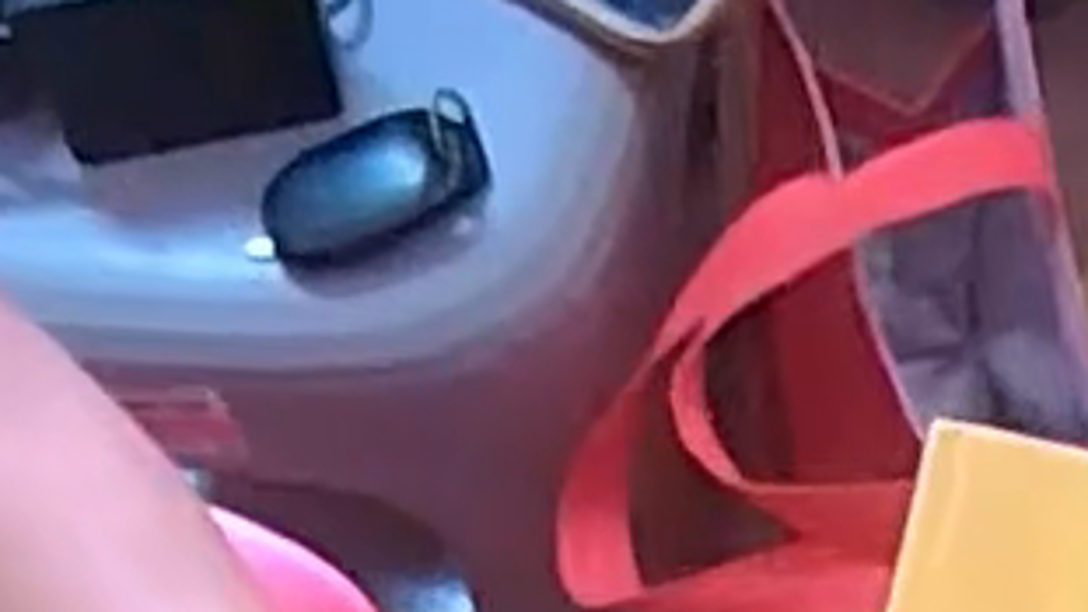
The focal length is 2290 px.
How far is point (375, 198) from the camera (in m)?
0.63
